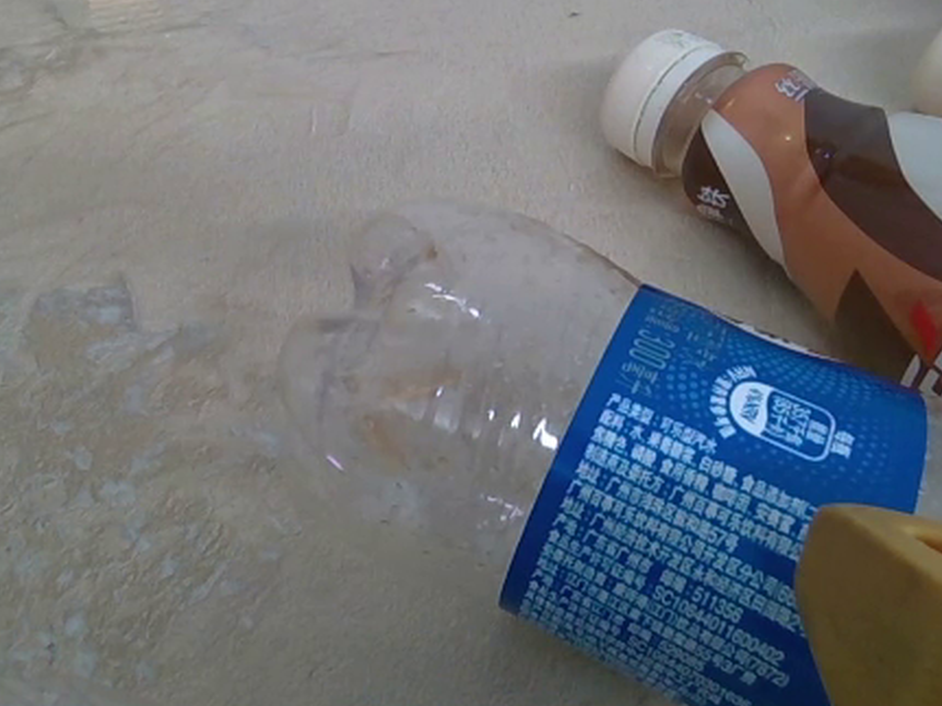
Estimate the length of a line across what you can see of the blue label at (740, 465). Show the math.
Physical size ≈ 5.1 cm
Edges: (649, 684), (790, 347)
Size in the image = √((790 − 649)² + (684 − 347)²) = 365 px
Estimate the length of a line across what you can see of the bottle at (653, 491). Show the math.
Physical size ≈ 5.2 cm
Edges: (588, 652), (724, 320)
Size in the image = √((724 − 588)² + (652 − 320)²) = 359 px
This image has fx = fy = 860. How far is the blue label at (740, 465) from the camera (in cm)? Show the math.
Depth = focal length × physical size / size in the image = 860 × 5.1 / 365 = 12.0 cm
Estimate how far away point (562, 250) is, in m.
0.139
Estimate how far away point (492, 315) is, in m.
0.133
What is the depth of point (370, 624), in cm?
15.0
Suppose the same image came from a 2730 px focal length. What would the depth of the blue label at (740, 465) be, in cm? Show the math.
Depth = focal length × physical size / size in the image = 2730 × 5.1 / 365 = 38.1 cm
